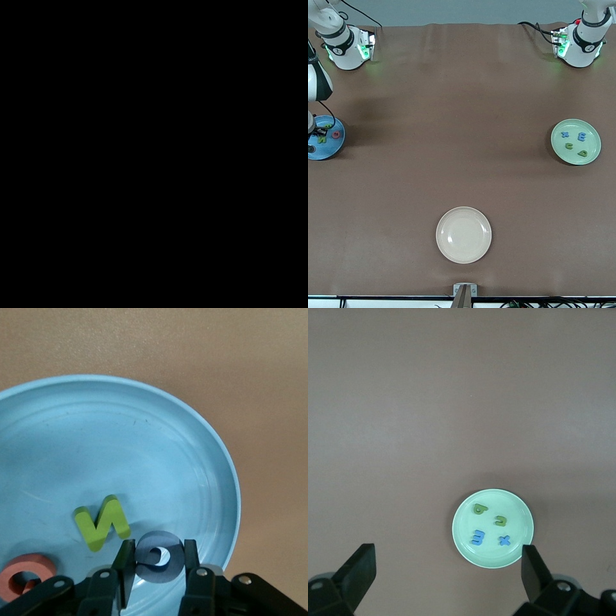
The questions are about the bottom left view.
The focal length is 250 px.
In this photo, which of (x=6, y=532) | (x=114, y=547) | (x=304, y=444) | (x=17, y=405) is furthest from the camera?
(x=304, y=444)

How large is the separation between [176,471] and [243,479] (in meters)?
0.07

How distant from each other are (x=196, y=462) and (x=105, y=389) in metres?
0.08

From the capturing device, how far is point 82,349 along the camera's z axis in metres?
0.15

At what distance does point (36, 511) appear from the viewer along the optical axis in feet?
0.52

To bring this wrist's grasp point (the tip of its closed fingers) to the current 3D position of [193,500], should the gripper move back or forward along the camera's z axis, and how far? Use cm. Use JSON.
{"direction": "forward", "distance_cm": 2.2}

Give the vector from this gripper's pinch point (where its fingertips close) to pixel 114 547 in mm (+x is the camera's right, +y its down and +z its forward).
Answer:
(-32, 1, 15)

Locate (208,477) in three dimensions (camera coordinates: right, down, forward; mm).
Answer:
(40, 12, 179)

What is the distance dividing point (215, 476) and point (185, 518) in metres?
0.04

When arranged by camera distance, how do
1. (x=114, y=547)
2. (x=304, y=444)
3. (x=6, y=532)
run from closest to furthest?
(x=6, y=532) < (x=114, y=547) < (x=304, y=444)

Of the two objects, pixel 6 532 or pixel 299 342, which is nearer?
pixel 6 532

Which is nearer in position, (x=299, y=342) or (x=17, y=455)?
(x=17, y=455)

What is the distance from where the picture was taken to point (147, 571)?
14.8 cm

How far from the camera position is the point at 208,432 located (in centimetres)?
15.4

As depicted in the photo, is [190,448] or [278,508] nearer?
[190,448]

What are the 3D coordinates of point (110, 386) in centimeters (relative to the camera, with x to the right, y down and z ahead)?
(-2.3, -4.0, 13.5)

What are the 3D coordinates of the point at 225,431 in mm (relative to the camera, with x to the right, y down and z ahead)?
(55, -23, 187)

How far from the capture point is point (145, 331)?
0.15 metres

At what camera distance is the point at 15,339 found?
136mm

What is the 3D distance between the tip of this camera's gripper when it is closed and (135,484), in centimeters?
4.8

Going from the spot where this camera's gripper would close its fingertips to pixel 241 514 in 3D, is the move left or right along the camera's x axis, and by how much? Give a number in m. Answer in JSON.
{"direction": "right", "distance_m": 0.074}

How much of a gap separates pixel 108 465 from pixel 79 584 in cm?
7.1

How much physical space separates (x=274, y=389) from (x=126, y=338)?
120mm

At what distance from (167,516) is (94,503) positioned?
5.4 centimetres

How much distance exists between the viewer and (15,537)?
15.8cm

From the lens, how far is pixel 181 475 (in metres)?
0.18

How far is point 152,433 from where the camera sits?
0.16 metres
